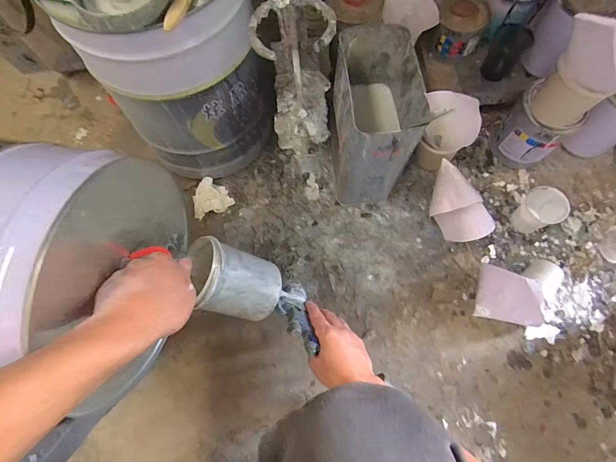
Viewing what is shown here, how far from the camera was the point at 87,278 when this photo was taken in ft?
1.037

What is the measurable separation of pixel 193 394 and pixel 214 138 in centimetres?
43.7

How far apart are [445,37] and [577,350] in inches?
23.98

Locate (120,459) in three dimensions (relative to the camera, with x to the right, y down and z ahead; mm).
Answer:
(-306, 372, 576)

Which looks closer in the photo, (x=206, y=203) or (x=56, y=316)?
(x=56, y=316)

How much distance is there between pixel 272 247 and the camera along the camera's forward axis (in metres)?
0.676

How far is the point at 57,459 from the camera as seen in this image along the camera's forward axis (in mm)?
345

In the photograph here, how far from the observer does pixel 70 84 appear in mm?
818

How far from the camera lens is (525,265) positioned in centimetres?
63.5

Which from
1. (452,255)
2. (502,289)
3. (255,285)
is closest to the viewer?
(255,285)

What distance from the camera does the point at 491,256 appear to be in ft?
2.130

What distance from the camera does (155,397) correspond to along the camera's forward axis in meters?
0.599

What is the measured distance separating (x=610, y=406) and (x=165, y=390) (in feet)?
2.410

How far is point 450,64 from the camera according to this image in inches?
27.58

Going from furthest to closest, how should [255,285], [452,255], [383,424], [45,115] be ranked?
[45,115], [452,255], [255,285], [383,424]

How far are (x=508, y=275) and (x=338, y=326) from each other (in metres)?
0.300

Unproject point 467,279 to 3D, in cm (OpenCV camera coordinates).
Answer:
(28.9, 8.8, 64.0)

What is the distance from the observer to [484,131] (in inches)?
28.61

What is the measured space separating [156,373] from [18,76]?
2.567 feet

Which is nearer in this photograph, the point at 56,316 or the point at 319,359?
the point at 56,316

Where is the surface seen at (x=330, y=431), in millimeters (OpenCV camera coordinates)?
(15, 127, 224)

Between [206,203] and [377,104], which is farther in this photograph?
[206,203]

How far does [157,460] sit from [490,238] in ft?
2.262
